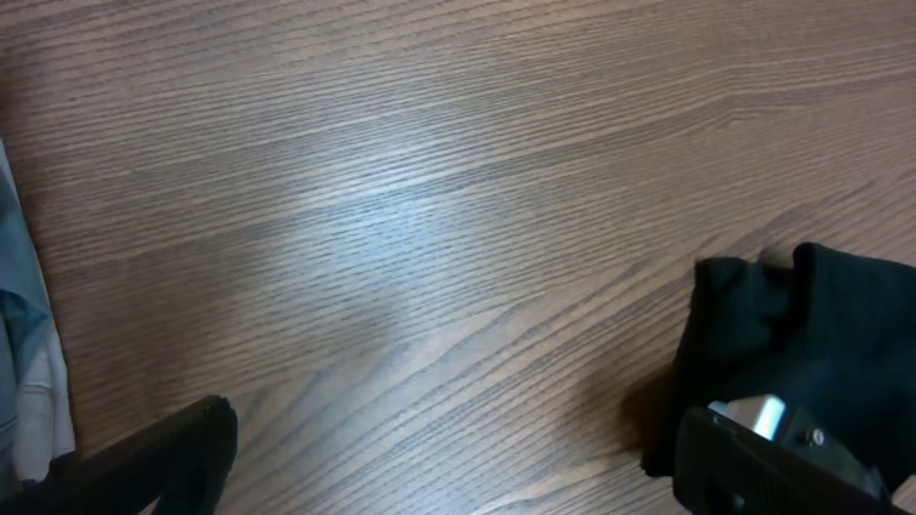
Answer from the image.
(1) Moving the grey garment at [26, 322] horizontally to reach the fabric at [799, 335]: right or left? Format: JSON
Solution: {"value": "right"}
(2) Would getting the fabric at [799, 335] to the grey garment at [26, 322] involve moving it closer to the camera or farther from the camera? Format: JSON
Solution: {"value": "closer"}
